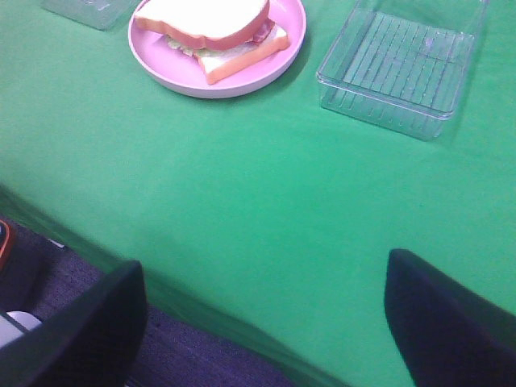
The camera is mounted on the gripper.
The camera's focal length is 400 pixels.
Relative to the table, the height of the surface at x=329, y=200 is 0.0 in.
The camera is 13.3 in above the table.
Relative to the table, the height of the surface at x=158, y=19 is 1.8 in.
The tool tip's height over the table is 8.6 in.
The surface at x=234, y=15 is 1.7 in above the table.
